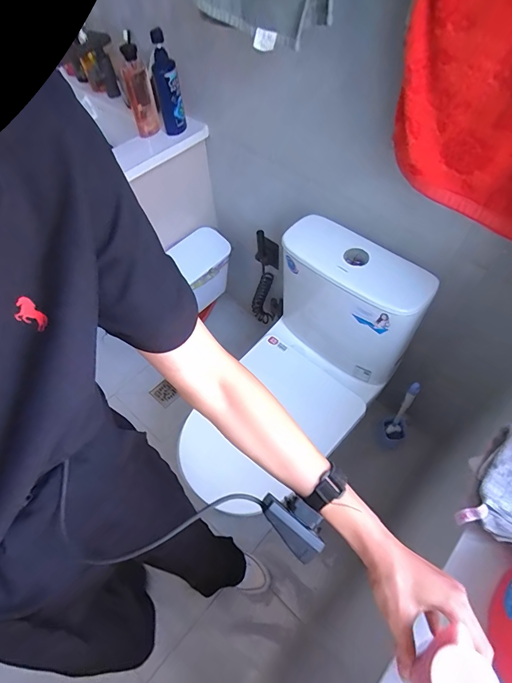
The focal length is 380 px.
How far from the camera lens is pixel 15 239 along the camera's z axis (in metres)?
0.213

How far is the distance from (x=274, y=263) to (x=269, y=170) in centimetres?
30.0

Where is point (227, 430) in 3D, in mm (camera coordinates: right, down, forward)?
(-31, 96, 406)

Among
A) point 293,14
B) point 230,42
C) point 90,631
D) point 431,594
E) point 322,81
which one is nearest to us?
point 431,594

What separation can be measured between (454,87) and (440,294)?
1.836 feet

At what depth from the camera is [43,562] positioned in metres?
0.379

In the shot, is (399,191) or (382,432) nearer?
(399,191)

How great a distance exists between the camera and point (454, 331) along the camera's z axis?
3.530 ft

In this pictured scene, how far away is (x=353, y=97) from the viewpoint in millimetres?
777

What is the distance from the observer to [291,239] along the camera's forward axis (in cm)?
90.1

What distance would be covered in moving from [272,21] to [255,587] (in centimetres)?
135.6

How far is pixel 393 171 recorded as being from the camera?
0.818 meters

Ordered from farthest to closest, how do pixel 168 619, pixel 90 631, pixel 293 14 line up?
1. pixel 168 619
2. pixel 293 14
3. pixel 90 631

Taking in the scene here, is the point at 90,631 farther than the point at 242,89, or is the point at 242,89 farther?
the point at 242,89

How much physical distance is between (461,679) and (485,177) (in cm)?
63.3

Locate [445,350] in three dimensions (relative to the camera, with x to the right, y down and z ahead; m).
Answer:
(0.574, 0.028, 1.146)

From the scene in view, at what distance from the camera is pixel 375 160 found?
2.721 feet

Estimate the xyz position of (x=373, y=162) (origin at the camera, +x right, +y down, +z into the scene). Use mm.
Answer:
(261, -397, 837)

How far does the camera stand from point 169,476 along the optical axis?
2.053 feet

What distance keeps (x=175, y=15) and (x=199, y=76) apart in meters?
0.140

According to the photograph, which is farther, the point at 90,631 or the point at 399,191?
the point at 399,191

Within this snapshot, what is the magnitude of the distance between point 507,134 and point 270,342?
0.726 meters

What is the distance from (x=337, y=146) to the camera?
0.890 meters
